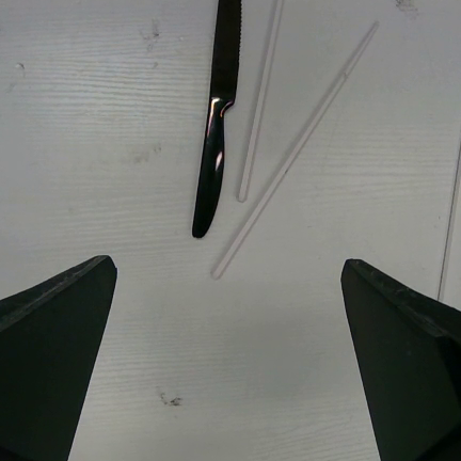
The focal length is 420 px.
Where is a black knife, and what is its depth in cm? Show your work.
Location: (217, 116)
Edge pixels: (210, 96), (235, 99)
Apparent size = √((235 - 210)² + (99 - 96)²) = 25 px
Real size ≈ 1.9 cm
Depth = focal length × real size / apparent size = 420 × 1.9 / 25 = 31.9 cm
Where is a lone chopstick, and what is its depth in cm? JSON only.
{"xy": [456, 170], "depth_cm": 33.7}
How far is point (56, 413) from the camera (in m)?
0.105
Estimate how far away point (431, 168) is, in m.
0.334
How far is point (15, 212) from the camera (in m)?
0.291
